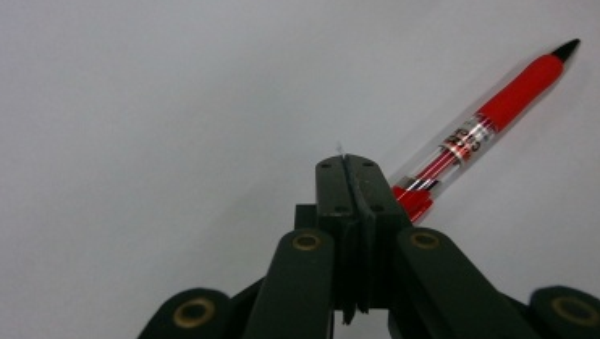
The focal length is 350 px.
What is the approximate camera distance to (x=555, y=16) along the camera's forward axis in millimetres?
147

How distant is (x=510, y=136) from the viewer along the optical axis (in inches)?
5.32

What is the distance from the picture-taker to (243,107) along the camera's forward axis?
0.516ft

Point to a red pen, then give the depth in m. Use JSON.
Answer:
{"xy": [492, 120], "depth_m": 0.129}

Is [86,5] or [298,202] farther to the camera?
[86,5]

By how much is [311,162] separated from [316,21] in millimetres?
71

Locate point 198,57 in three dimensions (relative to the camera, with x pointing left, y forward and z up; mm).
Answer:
(49, 169, 54)

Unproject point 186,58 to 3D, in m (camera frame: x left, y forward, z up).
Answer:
(0.054, 0.170, 0.054)

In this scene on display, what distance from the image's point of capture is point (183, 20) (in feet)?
0.583

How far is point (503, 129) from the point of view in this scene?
137 millimetres

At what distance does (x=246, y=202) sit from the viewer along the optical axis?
144 millimetres

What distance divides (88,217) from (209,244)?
0.183 ft

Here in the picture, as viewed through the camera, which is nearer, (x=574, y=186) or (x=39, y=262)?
(x=574, y=186)

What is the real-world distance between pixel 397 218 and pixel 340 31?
115 millimetres

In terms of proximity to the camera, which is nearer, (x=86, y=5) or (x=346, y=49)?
(x=346, y=49)

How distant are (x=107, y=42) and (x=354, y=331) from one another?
178 millimetres

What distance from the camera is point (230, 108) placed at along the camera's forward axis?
158mm

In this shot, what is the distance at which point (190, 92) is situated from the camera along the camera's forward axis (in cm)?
16.4
